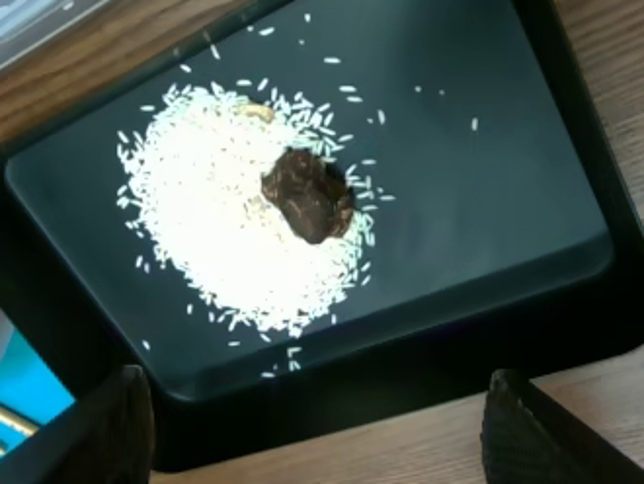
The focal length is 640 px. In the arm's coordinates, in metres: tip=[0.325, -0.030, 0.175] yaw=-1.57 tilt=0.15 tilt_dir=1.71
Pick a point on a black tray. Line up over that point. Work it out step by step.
Black tray: at (518, 283)
Where the gripper would land: (384, 65)
Error right in the picture ≈ 0.065 m
Error up in the picture ≈ -0.099 m
Picture right, in the arm's axes = (cos(yaw), sin(yaw)) = (cos(-1.57), sin(-1.57)) = (0.001, -1.000)
Picture up, in the arm's axes = (-sin(yaw), cos(yaw)) = (1.000, 0.001)
Move = error right × picture right + error up × picture up = 0.065 × (0.001, -1.000) + (-0.099) × (1.000, 0.001) = (-0.099, -0.065) m
New position = tip + move = (0.325, -0.030) + (-0.099, -0.065) = (0.226, -0.095) m
Length of the move = √((-0.099)² + (-0.065)²) = 0.118 m
Already lined up (within 0.02 m)? 0.118 ≥ 0.02, so no
